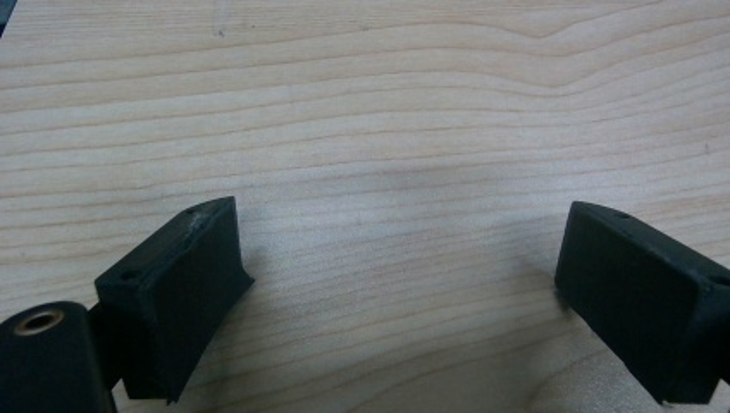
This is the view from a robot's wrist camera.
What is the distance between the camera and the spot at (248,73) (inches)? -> 5.2 in
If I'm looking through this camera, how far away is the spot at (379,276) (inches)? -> 4.0 in
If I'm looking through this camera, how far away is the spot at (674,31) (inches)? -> 5.6 in
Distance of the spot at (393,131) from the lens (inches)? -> 4.8 in
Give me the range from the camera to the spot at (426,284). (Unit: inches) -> 4.0 in
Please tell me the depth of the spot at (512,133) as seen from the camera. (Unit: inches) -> 4.8 in
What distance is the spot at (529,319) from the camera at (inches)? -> 3.8 in
